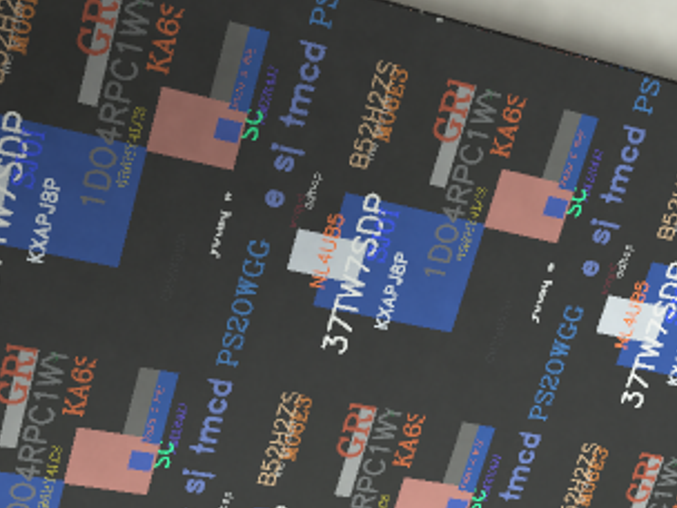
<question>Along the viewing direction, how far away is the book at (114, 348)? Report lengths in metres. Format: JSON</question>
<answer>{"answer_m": 0.180}</answer>
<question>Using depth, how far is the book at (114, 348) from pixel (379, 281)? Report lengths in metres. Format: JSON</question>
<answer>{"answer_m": 0.039}</answer>
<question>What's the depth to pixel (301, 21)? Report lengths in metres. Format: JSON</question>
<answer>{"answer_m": 0.171}</answer>
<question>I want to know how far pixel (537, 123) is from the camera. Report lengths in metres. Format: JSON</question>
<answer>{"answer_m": 0.183}</answer>
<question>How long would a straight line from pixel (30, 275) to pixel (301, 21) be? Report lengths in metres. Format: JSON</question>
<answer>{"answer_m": 0.050}</answer>
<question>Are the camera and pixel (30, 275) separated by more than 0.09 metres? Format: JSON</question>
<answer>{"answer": true}</answer>
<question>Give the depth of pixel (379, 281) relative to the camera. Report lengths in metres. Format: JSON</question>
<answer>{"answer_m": 0.186}</answer>
